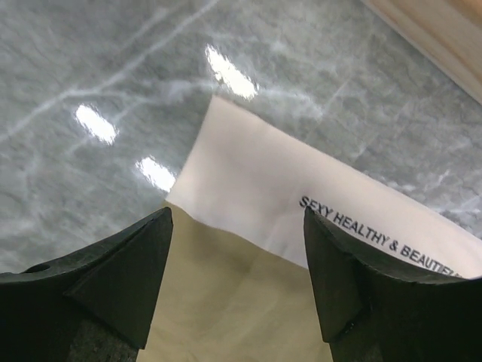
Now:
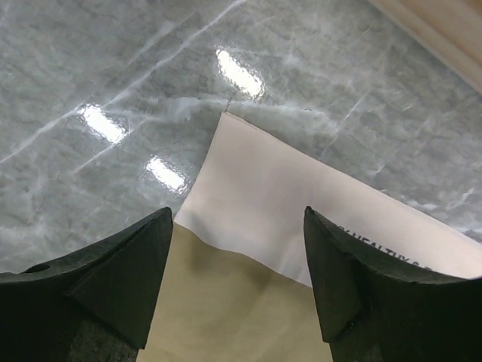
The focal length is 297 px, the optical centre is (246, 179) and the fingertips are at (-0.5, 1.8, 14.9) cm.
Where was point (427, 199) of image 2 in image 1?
[406, 180]
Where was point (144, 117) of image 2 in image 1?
[138, 99]
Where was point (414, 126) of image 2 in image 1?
[393, 111]
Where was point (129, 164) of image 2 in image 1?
[122, 144]
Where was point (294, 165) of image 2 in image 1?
[281, 147]
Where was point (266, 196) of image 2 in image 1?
[255, 176]
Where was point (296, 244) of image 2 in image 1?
[282, 223]
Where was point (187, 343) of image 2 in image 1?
[176, 319]
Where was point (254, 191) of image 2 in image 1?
[243, 171]
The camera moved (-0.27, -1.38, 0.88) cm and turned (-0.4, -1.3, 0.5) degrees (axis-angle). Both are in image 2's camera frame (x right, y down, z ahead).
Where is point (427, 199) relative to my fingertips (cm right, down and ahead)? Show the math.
In image 1: (406, 180)
Lens distortion: small
Without the rotation = (406, 180) rotated by (0.4, 1.3, -0.5) degrees = (415, 176)
Disparity in y = 176 - 199 = -23 px
Pixels from centre = 176 - 179 = -3 px
Depth = (focal length * move down - pixels from centre * move ahead) / disparity = (297 * (-1.38) - (-3) * 0.88) / (-23) = (-409.86 - (-2.64)) / (-23) = -407.22 / (-23) = 17.7 cm
Right of the camera = (x - centre x) * depth / focal length = (427 - 246) * 17.7 / 297 = 10.8 cm
Down from the camera = (y - centre y) * depth / focal length = (199 - 179) * 17.7 / 297 = 1.2 cm
Offset = (right, down, depth) - fingertips = (10.8, 1.2, 17.7) - (-0.5, 1.8, 14.9) = (11.3, -0.6, 2.8) cm
If I closed now, would that point be between the fingertips? no
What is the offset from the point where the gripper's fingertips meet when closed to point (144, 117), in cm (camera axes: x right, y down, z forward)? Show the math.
In image 1: (138, 99)
Lens distortion: small
Without the rotation = (138, 99) rotated by (0.4, 1.3, -0.5) degrees = (145, 98)
Disparity in y = 98 - 117 = -19 px
Pixels from centre = 98 - 179 = -81 px
Depth = (focal length * move down - pixels from centre * move ahead) / disparity = (297 * (-1.38) - (-81) * 0.88) / (-19) = (-409.86 - (-71.28)) / (-19) = -338.58 / (-19) = 17.8 cm
Right of the camera = (x - centre x) * depth / focal length = (144 - 246) * 17.8 / 297 = -6.1 cm
Down from the camera = (y - centre y) * depth / focal length = (117 - 179) * 17.8 / 297 = -3.7 cm
Offset = (right, down, depth) - fingertips = (-6.1, -3.7, 17.8) - (-0.5, 1.8, 14.9) = (-5.6, -5.5, 2.9) cm
If I closed now, would that point be between the fingertips? no
